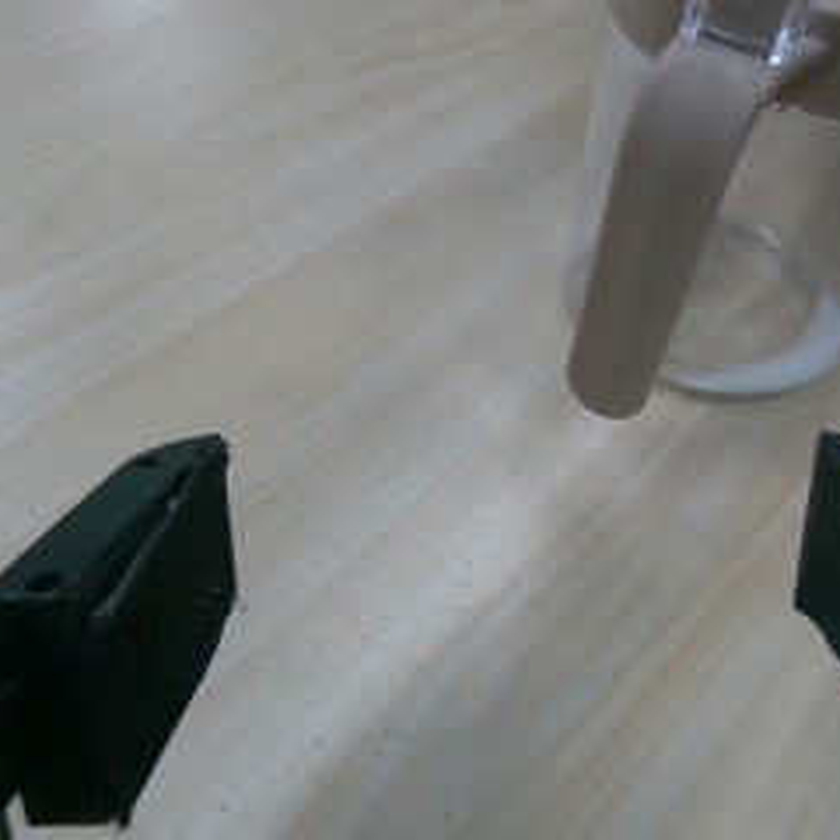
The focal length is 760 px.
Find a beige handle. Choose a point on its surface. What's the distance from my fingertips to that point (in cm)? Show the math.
Where the fingertips would meet: at (523, 470), depth ≈ 11.4 cm
Beige handle: at (708, 85), depth ≈ 11.0 cm
Forward = object depth - fingertip depth = 11.0 - 11.4 = -0.4 cm
Right of the fingertips ≈ 2.7 cm
Down from the fingertips ≈ -5.6 cm
Straight-line distance = √(forward² + right² + down²) = √((-0.4)² + 2.7² + (-5.6)²) = 6.2 cm
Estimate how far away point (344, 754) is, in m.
0.135
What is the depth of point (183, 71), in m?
0.282
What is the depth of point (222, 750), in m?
0.134
